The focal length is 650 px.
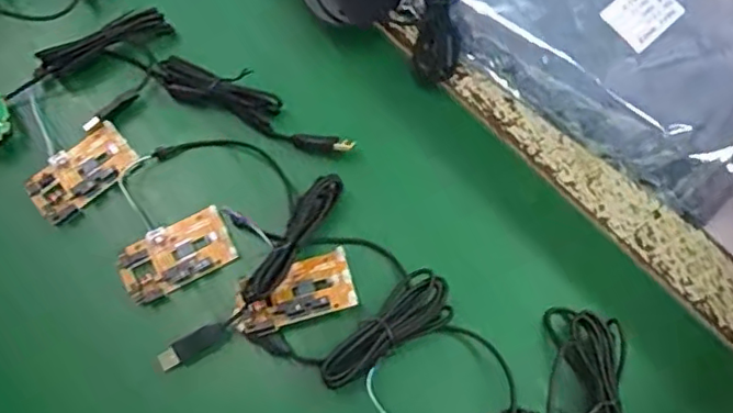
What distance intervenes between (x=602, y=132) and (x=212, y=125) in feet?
0.961

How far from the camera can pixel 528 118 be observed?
492 millimetres

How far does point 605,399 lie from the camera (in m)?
0.406

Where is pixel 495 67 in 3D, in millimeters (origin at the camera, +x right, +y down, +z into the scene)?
(100, -107, 504)

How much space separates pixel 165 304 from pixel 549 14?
376mm

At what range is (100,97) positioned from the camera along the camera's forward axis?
543 millimetres

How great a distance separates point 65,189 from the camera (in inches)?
19.28

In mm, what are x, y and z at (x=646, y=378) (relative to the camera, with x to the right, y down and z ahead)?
(196, 120, 454)

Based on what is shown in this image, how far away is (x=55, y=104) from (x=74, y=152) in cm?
6.6

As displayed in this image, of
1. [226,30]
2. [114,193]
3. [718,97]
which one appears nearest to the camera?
[718,97]

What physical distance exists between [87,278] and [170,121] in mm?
141

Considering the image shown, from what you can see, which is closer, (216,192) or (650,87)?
(650,87)

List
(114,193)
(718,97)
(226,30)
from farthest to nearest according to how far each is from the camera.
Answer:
(226,30)
(114,193)
(718,97)

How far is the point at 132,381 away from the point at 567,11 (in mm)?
446

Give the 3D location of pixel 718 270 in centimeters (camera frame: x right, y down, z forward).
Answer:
(24.1, 4.4, 44.6)

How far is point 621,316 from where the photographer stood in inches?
18.67

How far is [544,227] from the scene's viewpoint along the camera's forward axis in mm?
503

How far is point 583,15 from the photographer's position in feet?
1.553

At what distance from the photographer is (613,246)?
0.485 meters

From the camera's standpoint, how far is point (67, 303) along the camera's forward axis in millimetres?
518

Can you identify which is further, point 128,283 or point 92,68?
point 92,68

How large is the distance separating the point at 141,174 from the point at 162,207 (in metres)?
0.031

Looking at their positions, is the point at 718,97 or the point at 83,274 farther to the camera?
the point at 83,274
